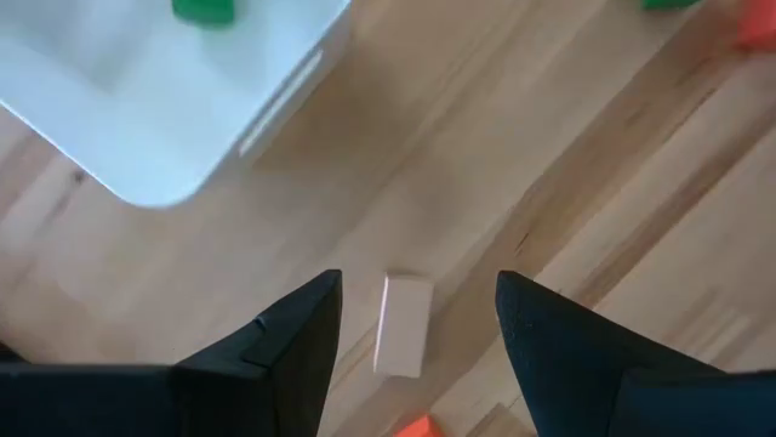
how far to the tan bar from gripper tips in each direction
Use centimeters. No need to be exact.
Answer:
0 cm left, then 9 cm down, then 11 cm forward.
